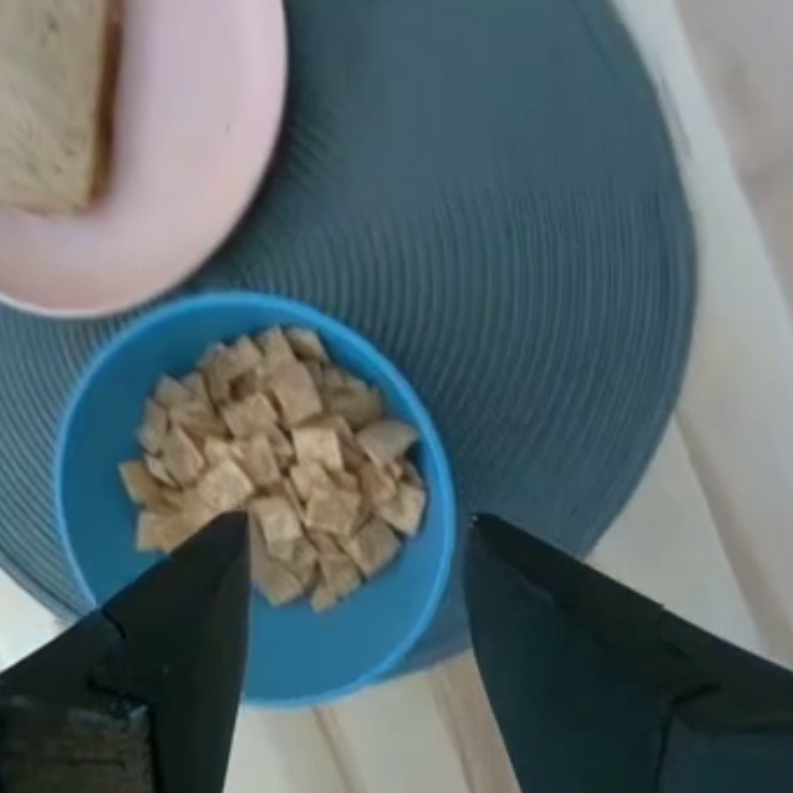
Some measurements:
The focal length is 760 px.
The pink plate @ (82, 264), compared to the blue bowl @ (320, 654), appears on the left side in the image.
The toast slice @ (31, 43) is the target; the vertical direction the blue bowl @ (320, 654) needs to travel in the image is up.
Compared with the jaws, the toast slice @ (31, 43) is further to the left in the image.
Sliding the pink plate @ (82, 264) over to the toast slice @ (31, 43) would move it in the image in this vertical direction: up.
